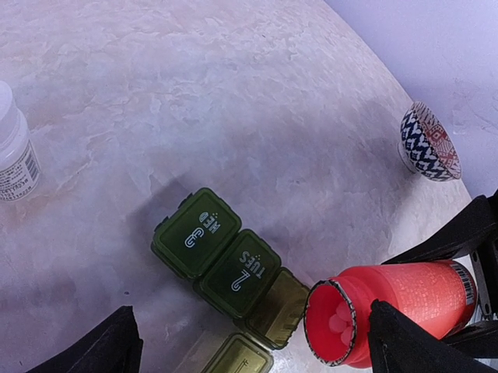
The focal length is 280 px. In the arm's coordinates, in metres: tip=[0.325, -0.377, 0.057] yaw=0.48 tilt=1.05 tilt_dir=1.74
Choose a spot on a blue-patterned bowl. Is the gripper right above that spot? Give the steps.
Blue-patterned bowl: at (426, 148)
Where the gripper would land: (208, 324)
Error right in the picture ≈ 0.227 m
Error up in the picture ≈ 0.165 m
Picture right, in the arm's axes = (cos(yaw), sin(yaw)) = (cos(0.48), sin(0.48)) = (0.887, 0.462)
Picture up, in the arm's axes = (-sin(yaw), cos(yaw)) = (-0.462, 0.887)
Move = error right · picture right + error up · picture up = 0.227 · (0.887, 0.462) + 0.165 · (-0.462, 0.887) = (0.125, 0.251) m
Target = tip + move = (0.325, -0.377) + (0.125, 0.251) = (0.450, -0.126) m
Distance to move = √(0.125² + 0.251²) = 0.280 m
Lined up (within 0.02 m)? 0.280 ≥ 0.02, so no
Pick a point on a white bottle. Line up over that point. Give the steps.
White bottle: at (19, 169)
Where the gripper would land: (208, 324)
Error right in the picture ≈ -0.105 m
Error up in the picture ≈ 0.051 m
Picture right, in the arm's axes = (cos(yaw), sin(yaw)) = (cos(0.48), sin(0.48)) = (0.887, 0.462)
Picture up, in the arm's axes = (-sin(yaw), cos(yaw)) = (-0.462, 0.887)
Move = error right · picture right + error up · picture up = -0.105 · (0.887, 0.462) + 0.051 · (-0.462, 0.887) = (-0.117, -0.003) m
Target = tip + move = (0.325, -0.377) + (-0.117, -0.003) = (0.208, -0.380) m
Distance to move = √((-0.117)² + (-0.003)²) = 0.117 m
Lined up before moving (within 0.02 m)? 0.117 ≥ 0.02, so no
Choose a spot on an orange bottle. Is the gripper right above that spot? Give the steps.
Orange bottle: at (434, 291)
Where the gripper would land: (208, 324)
Error right in the picture ≈ 0.082 m
Error up in the picture ≈ 0.004 m
Picture right, in the arm's axes = (cos(yaw), sin(yaw)) = (cos(0.48), sin(0.48)) = (0.887, 0.462)
Picture up, in the arm's axes = (-sin(yaw), cos(yaw)) = (-0.462, 0.887)
Move = error right · picture right + error up · picture up = 0.082 · (0.887, 0.462) + 0.004 · (-0.462, 0.887) = (0.071, 0.041) m
Target = tip + move = (0.325, -0.377) + (0.071, 0.041) = (0.396, -0.336) m
Distance to move = √(0.071² + 0.041²) = 0.082 m
Lined up (within 0.02 m)? 0.082 ≥ 0.02, so no
